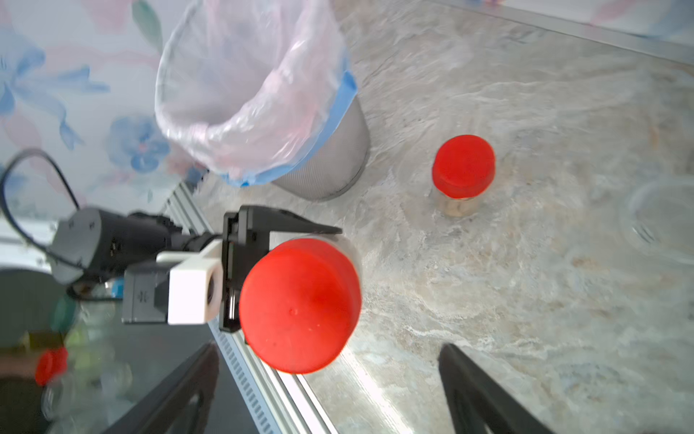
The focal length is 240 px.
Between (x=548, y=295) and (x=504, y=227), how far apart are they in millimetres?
99

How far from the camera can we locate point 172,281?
0.136 metres

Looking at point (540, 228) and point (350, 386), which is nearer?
point (540, 228)

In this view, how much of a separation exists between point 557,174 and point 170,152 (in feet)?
2.766

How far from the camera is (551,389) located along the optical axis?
30.7 centimetres

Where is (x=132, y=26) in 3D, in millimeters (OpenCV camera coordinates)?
(-394, -354, 482)

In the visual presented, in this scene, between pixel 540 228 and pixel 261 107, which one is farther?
pixel 540 228

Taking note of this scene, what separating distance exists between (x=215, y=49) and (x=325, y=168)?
243 mm

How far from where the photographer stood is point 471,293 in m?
0.367

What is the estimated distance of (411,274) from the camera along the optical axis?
1.342ft

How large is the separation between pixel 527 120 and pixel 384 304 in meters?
0.365

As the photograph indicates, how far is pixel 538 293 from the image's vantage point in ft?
1.098

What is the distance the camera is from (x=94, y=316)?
2.413 feet

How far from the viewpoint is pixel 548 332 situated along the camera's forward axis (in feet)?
1.051

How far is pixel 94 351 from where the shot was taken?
27.28 inches

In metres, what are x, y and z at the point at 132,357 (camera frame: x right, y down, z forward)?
(-0.512, 0.337, 0.625)

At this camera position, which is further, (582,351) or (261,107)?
(582,351)
